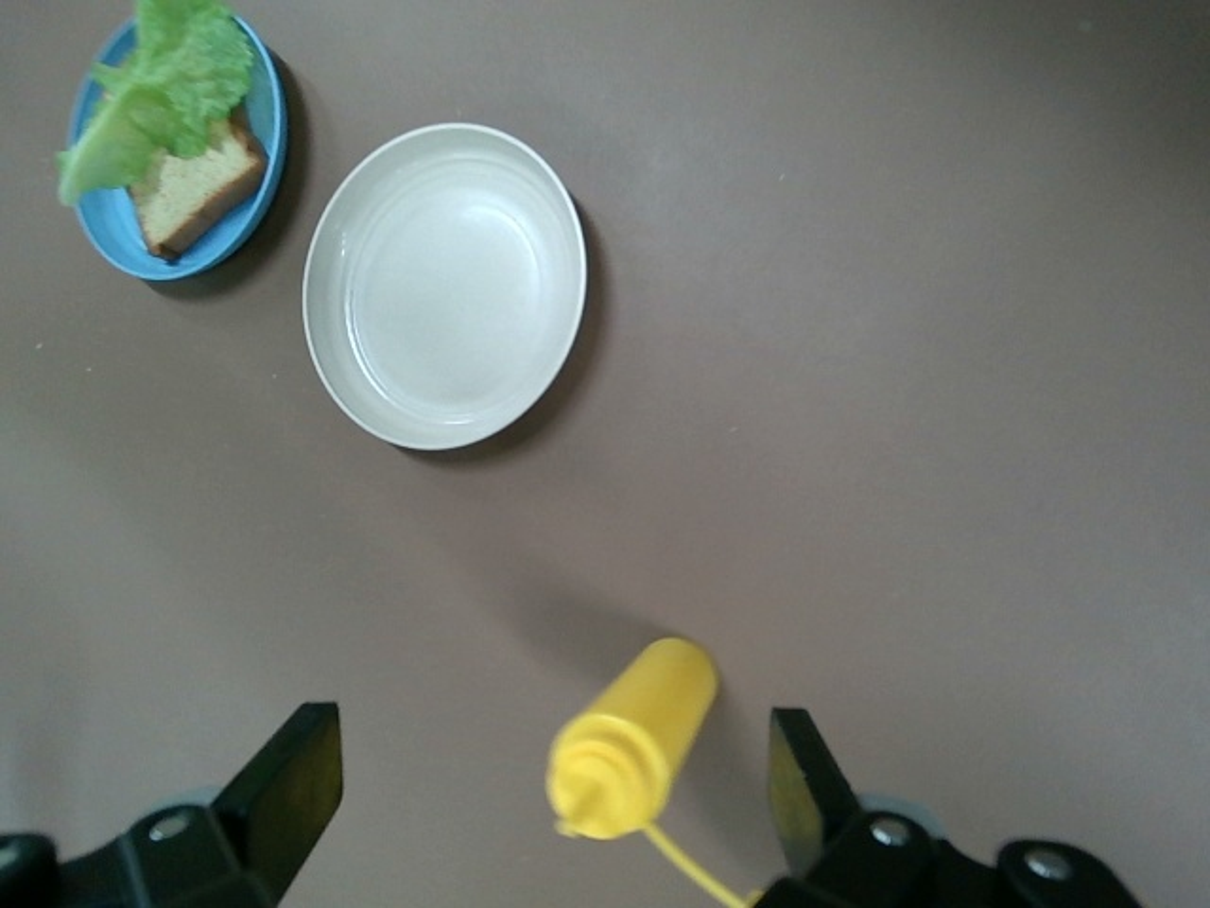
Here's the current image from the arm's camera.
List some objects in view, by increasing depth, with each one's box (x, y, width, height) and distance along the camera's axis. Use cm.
- yellow squeeze bottle: [546, 637, 172, 203], 27.4 cm
- white plate: [302, 125, 284, 325], 46.5 cm
- green lettuce leaf: [57, 0, 196, 204], 49.1 cm
- bread slice: [129, 112, 138, 149], 51.7 cm
- blue plate: [68, 19, 219, 261], 54.2 cm

